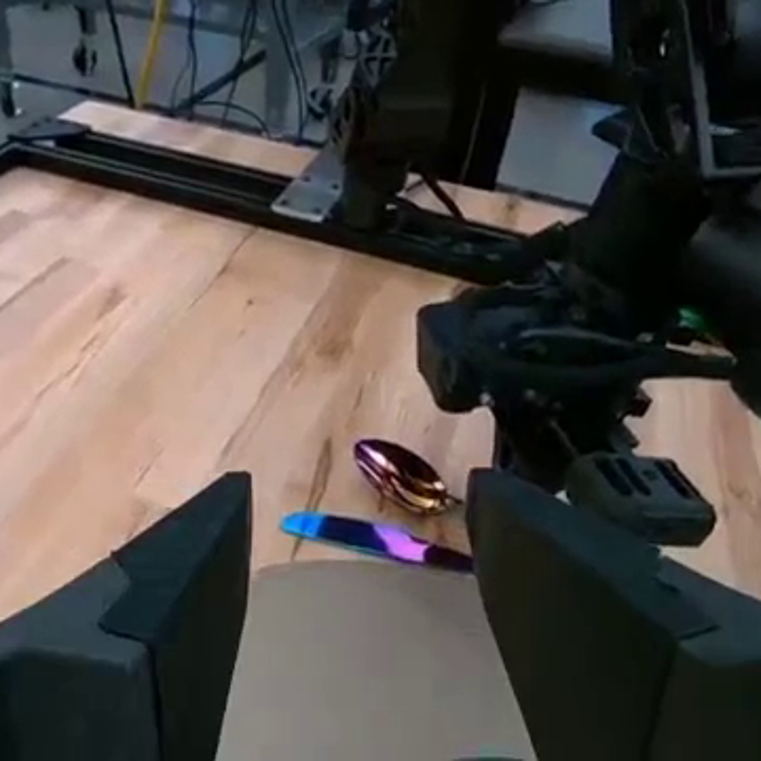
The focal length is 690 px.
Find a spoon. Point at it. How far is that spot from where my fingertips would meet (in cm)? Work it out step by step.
Where the fingertips would meet: at (363, 508), depth ≈ 11.0 cm
Spoon: at (404, 478), depth ≈ 41.6 cm
Ahead = object depth - fingertip depth = 41.6 - 11.0 = 30.6 cm
Right of the fingertips ≈ 5.3 cm
Down from the fingertips ≈ 3.6 cm
Distance = √(ahead² + right² + down²) = √(30.6² + 5.3² + 3.6²) = 31.3 cm
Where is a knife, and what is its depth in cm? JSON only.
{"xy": [381, 540], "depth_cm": 39.3}
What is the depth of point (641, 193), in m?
0.271
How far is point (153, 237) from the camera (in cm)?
61.8
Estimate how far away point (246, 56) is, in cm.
307.8
